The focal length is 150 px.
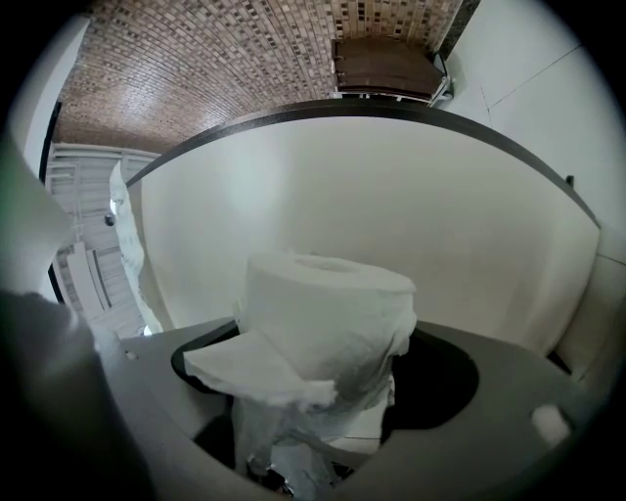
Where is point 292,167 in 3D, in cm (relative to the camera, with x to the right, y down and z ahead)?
(-2.1, -7.9, 13.7)

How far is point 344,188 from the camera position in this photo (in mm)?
132

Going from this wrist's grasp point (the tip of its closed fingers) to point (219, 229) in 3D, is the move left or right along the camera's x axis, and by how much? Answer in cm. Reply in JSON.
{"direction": "left", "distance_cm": 11.7}

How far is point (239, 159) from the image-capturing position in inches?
5.78

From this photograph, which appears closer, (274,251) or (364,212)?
(364,212)

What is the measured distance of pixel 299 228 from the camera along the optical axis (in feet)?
0.494

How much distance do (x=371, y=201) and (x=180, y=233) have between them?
0.286m

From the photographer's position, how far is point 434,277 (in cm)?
13.1

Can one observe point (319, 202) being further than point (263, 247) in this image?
No

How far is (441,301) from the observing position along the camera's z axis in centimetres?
13.5

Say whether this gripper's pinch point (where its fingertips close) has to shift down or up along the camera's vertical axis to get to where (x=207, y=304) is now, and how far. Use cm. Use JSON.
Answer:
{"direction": "down", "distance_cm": 5.1}

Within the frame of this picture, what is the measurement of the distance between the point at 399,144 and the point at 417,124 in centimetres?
3.1

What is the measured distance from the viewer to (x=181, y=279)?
226mm

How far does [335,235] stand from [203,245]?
188 millimetres

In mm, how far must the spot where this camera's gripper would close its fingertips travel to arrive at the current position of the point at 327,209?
97

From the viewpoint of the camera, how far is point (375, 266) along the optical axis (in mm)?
142

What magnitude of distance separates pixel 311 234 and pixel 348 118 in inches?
4.79

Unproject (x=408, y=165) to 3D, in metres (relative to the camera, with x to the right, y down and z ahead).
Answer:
(0.088, -0.075, 0.114)

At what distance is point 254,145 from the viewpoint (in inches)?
5.47

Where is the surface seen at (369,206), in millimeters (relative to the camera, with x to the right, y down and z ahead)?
(52, -37, 132)

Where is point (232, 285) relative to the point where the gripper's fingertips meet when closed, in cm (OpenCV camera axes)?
(-10.9, 0.2, 8.5)

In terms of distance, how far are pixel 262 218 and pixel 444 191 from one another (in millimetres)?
191

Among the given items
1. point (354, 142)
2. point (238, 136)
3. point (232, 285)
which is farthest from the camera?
point (232, 285)

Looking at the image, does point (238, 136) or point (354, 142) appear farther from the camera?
point (238, 136)

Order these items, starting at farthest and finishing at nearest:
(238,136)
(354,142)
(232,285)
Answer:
(232,285), (238,136), (354,142)

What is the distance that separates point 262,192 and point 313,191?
0.185 ft

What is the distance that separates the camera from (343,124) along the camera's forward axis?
11.7 centimetres
